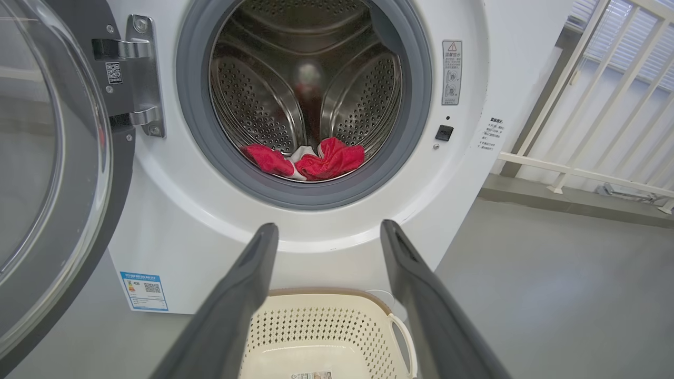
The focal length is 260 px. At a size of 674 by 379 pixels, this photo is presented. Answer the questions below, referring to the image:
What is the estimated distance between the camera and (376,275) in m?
0.478

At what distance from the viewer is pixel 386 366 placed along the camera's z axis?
16.82 inches

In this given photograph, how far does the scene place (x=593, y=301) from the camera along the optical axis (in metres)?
0.774

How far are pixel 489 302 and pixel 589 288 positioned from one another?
45.6 centimetres

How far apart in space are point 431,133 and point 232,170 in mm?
288

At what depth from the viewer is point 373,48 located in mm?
543

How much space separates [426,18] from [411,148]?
162 mm

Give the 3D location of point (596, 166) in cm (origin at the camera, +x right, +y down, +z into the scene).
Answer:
(132.8, -8.8, 125.0)

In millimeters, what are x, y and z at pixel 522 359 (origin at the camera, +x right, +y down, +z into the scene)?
(422, 398, 560)

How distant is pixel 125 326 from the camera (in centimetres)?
45.4

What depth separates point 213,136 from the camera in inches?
13.31

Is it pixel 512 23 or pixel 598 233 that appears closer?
pixel 512 23

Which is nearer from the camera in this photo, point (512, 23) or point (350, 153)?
point (512, 23)

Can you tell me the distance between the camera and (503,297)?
720mm

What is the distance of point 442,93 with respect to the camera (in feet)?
1.115

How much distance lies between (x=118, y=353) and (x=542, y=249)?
129.2cm

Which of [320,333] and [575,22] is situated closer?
[320,333]

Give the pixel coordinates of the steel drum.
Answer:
(253, 105)

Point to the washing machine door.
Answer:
(52,158)
